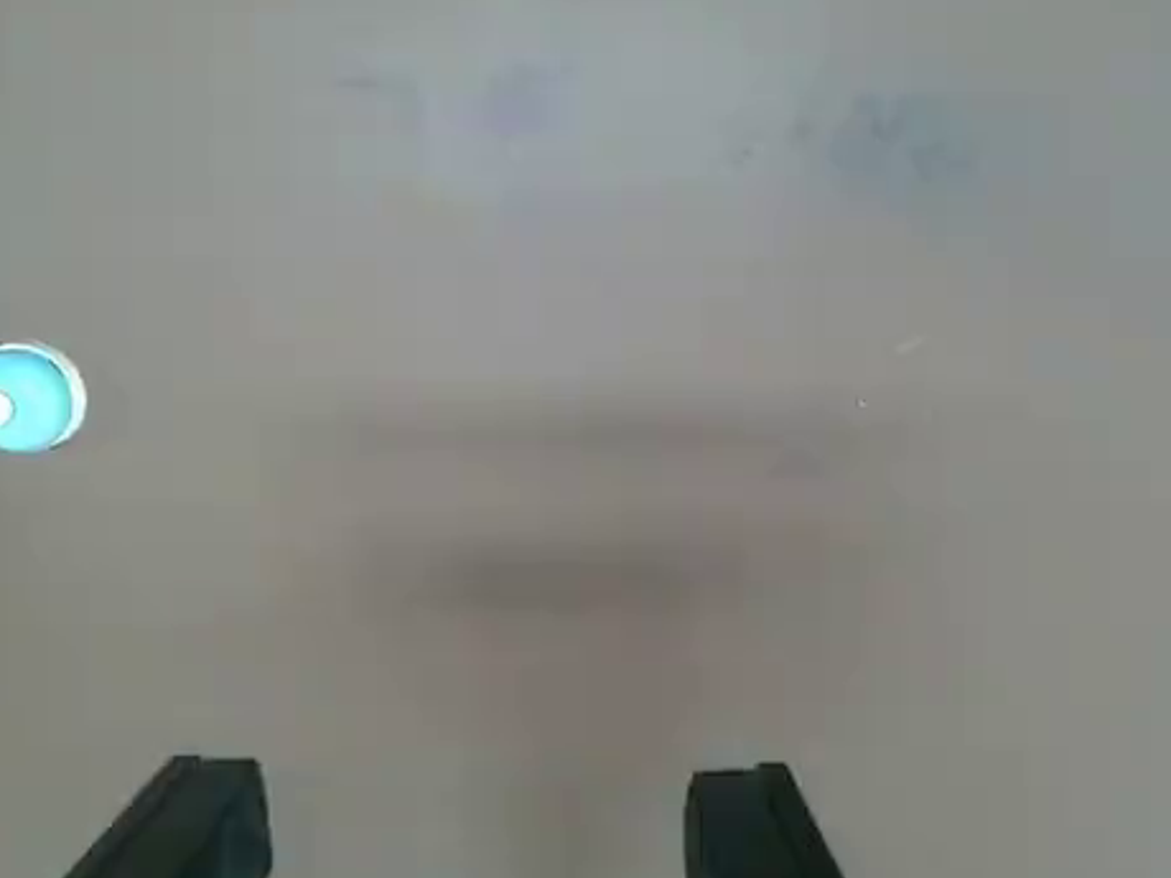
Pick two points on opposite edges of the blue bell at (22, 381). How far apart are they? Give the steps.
True size: about 6.2 cm
Edges: (22, 342), (22, 451)
Apparent size = 451 - 342 = 109 px
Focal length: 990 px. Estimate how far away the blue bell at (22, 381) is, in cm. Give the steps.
Depth = focal length * true size / apparent size = 990 * 6.2 / 109 = 56.3 cm
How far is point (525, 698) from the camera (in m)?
0.623
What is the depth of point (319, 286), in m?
0.557
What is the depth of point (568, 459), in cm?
58.3
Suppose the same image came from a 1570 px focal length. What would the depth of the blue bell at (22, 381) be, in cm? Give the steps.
Depth = focal length * true size / apparent size = 1570 * 6.2 / 109 = 89.3 cm
